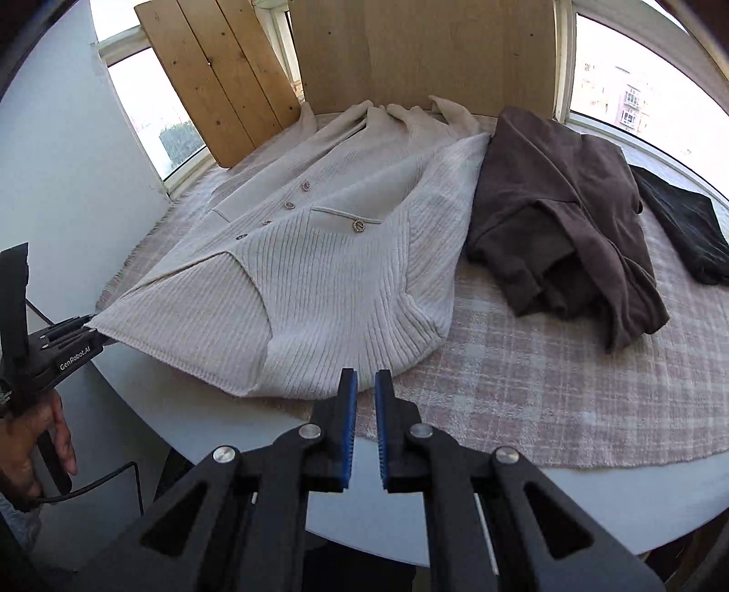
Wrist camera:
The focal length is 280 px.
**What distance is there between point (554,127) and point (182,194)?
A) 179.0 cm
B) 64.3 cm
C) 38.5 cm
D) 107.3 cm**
B

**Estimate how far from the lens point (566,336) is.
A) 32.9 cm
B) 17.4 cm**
B

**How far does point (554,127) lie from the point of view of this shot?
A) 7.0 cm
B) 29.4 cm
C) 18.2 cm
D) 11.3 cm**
B

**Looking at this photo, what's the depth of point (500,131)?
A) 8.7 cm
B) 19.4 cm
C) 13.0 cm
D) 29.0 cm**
D

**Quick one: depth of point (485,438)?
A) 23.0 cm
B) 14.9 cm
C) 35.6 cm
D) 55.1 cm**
B

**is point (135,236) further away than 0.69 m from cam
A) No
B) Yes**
A

